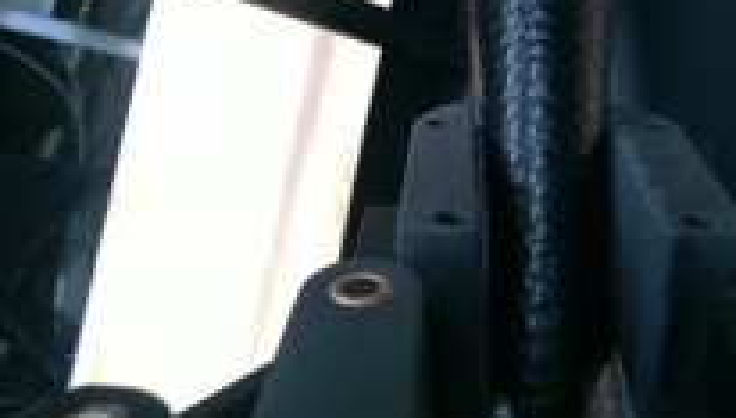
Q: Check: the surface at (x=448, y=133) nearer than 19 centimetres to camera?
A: yep
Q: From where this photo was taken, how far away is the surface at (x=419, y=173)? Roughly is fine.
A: It's 9 centimetres away.
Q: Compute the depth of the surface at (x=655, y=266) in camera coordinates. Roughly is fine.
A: Around 8 centimetres.
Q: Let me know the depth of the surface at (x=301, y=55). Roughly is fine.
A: It's roughly 31 centimetres from the lens.
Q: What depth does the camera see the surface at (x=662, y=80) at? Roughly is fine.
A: It's about 20 centimetres away.
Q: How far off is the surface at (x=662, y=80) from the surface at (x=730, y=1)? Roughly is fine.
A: Around 3 centimetres, point to point.
